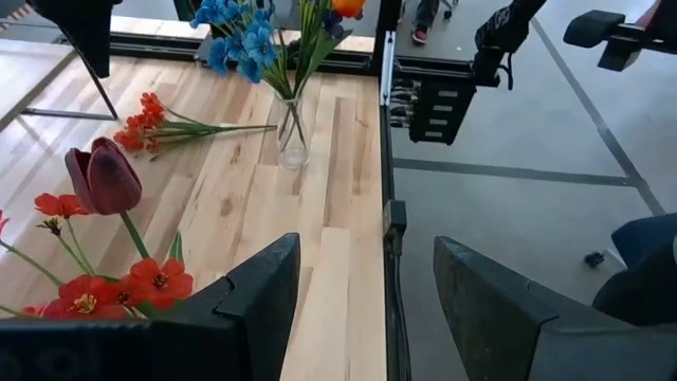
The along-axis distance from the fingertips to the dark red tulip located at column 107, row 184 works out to 10 cm.
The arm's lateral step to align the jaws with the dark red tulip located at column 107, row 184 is 15 cm to the left.
